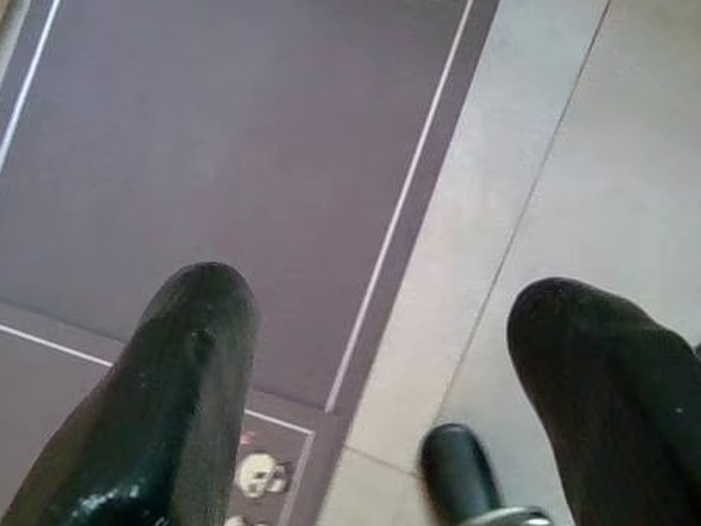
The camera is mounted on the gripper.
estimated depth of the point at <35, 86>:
64.0 centimeters
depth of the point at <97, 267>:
63.3 centimeters
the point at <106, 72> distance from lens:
63.9 centimeters
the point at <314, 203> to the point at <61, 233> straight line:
25.5 centimeters
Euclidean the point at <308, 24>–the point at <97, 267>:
32.2 centimeters
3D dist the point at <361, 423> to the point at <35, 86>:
47.3 centimeters
